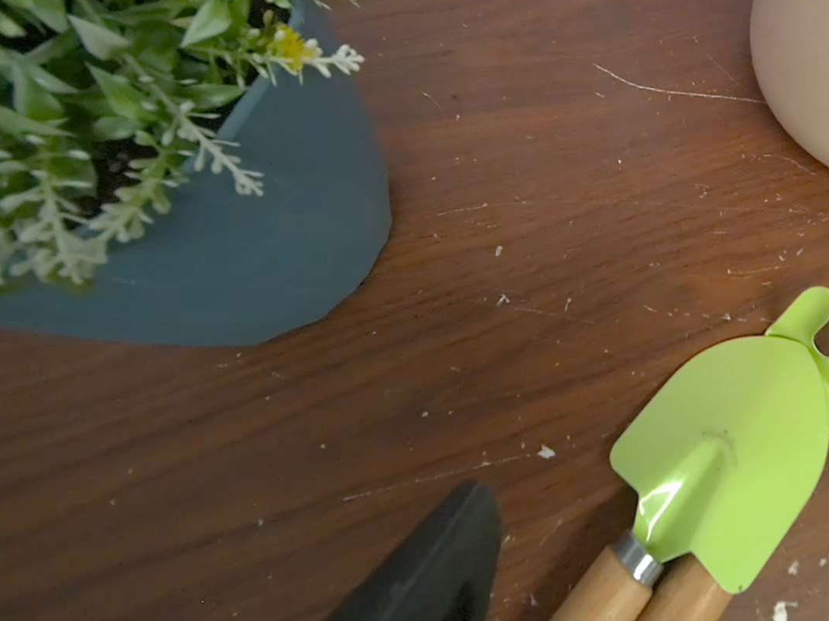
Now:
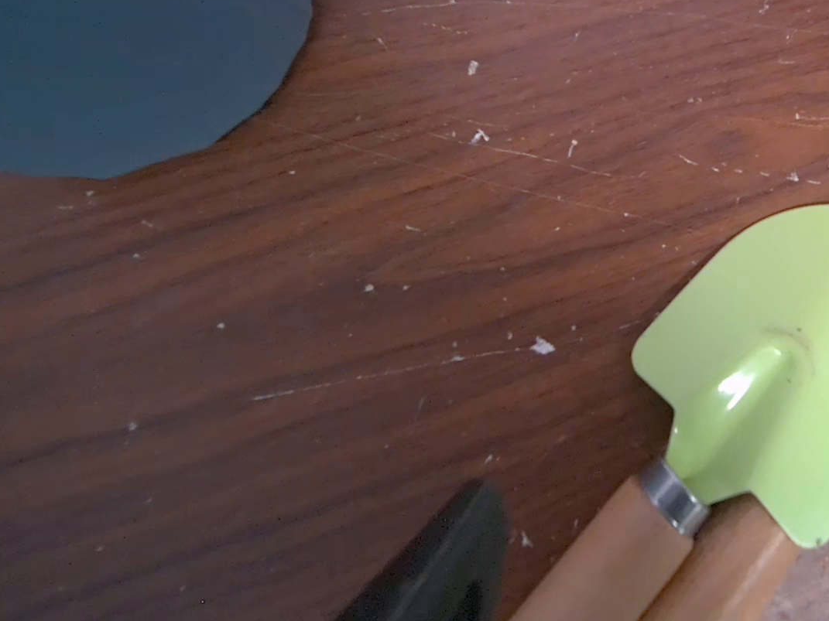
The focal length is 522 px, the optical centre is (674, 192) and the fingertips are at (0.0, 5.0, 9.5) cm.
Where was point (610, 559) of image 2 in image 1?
[592, 608]
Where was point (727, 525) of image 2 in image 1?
[675, 578]
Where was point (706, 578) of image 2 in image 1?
[660, 618]
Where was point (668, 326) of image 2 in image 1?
[634, 433]
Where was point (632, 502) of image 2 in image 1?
[607, 563]
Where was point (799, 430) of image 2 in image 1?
[726, 506]
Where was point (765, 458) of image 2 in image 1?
[702, 528]
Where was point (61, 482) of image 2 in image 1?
[211, 565]
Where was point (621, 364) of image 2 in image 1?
[603, 463]
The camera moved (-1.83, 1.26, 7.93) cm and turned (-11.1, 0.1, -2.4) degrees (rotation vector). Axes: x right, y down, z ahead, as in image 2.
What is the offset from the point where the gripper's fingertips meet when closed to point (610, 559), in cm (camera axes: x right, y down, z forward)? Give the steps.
Match in image 1: (592, 608)
Lens distortion: small, but non-square pixels can throw off triangulation
Depth: about 13.0 cm
Right of the camera: about -1.6 cm
Down from the camera: about 8.5 cm
From the fingertips = (right, down, depth) - fingertips = (-1.6, 8.5, 13.0) - (0.0, 5.0, 9.5) = (-1.6, 3.5, 3.5) cm
Between the fingers? no
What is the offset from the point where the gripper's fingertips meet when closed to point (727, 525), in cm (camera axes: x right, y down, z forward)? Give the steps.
Match in image 1: (675, 578)
Lens distortion: small, but non-square pixels can throw off triangulation
Depth: about 13.5 cm
Right of the camera: about 1.4 cm
Down from the camera: about 8.0 cm
From the fingertips = (right, down, depth) - fingertips = (1.4, 8.0, 13.5) - (0.0, 5.0, 9.5) = (1.4, 3.0, 4.0) cm
Between the fingers? no
